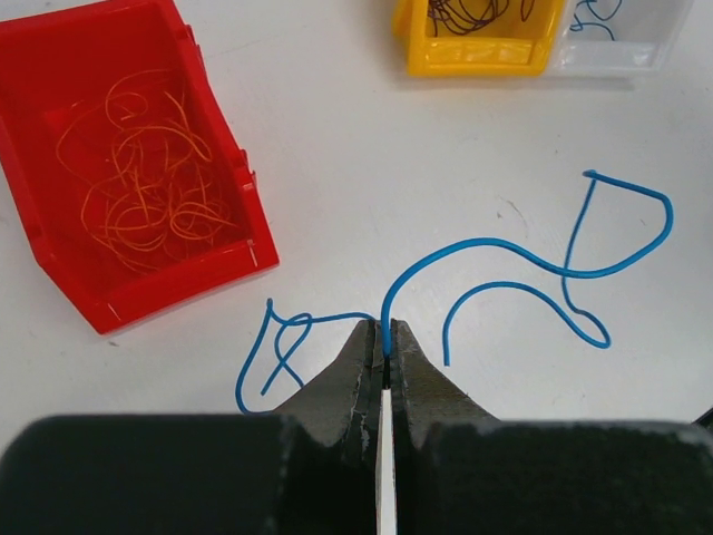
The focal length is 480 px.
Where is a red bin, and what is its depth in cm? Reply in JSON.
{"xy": [15, 123], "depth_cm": 27.6}
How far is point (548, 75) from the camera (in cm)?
40.9
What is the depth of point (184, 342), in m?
0.339
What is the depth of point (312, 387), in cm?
9.1
